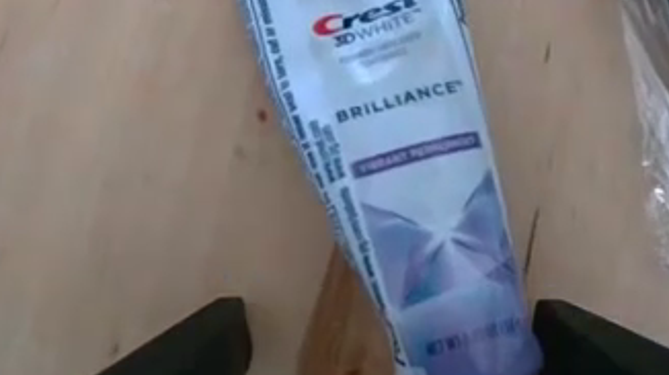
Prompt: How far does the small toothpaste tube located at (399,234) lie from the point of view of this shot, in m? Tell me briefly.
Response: Maybe 0.094 meters.

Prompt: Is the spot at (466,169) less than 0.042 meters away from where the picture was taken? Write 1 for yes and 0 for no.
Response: 0

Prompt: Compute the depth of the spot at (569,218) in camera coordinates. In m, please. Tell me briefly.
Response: Somewhere near 0.112 meters.

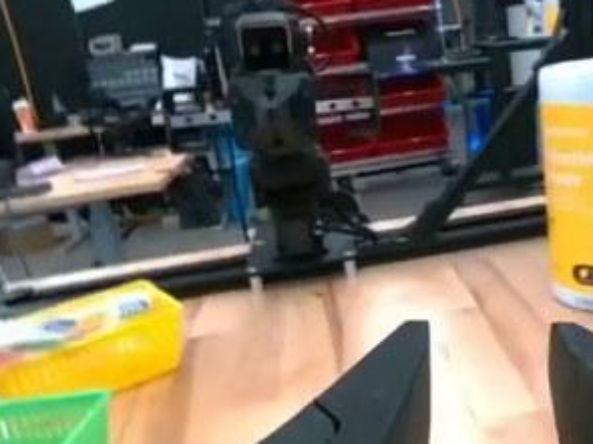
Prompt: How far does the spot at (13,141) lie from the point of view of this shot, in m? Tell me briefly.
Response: Maybe 3.471 meters.

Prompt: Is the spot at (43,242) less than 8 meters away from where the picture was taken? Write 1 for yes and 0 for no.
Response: 1

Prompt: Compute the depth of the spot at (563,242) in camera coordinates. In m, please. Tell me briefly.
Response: Somewhere near 0.536 meters.

